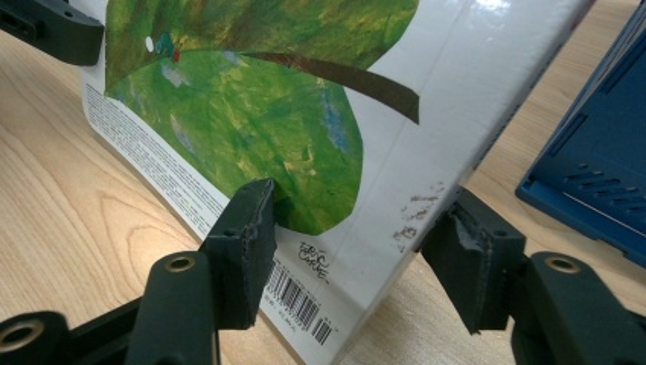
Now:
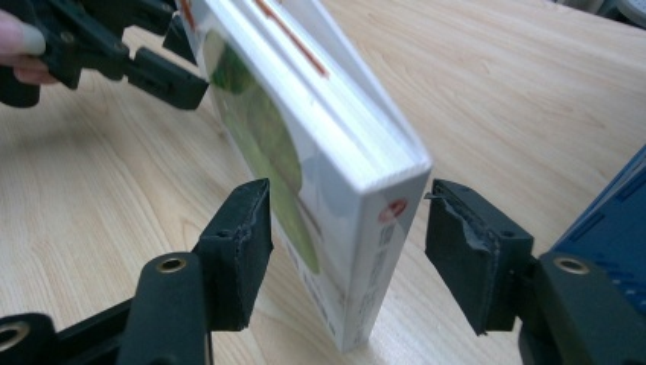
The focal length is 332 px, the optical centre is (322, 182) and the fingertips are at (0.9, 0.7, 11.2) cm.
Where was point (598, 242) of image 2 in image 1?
[580, 150]
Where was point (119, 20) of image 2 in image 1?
out of view
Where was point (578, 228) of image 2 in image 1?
[557, 140]
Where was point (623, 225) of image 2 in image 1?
[609, 123]
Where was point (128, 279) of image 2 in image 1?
[29, 274]
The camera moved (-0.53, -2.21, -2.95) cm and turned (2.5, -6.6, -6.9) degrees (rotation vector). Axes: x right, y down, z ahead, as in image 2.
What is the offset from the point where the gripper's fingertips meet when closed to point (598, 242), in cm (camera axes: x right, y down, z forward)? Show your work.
Same point in image 1: (580, 150)
Lens distortion: small
Without the rotation = (580, 150) rotated by (-2.5, 6.6, 6.9) degrees = (649, 199)
Parallax in x = 649 - 598 = 51 px
Pixels from centre = 649 - 322 = 327 px
Depth = (focal length * move right - pixels from centre * move ahead) / parallax = (332 * (-0.53) - 327 * (-2.95)) / 51 = (-175.96 - (-964.65)) / 51 = 788.69 / 51 = 15.5 cm
Right of the camera ≈ 13.0 cm
Down from the camera ≈ 2.9 cm
Offset = (right, down, depth) - fingertips = (13.0, 2.9, 15.5) - (0.9, 0.7, 11.2) = (12.1, 2.2, 4.3) cm
Between the fingers? no
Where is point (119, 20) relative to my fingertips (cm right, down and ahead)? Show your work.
Same point in image 1: out of view, so can't triangulate
Depth by eye ≈ 21.2 cm
Right of the camera ≈ -13.1 cm
Down from the camera ≈ -10.5 cm
Offset = (right, down, depth) - fingertips = (-13.1, -10.5, 21.2) - (0.9, 0.7, 11.2) = (-14.0, -11.2, 10.0) cm
Between the fingers? no
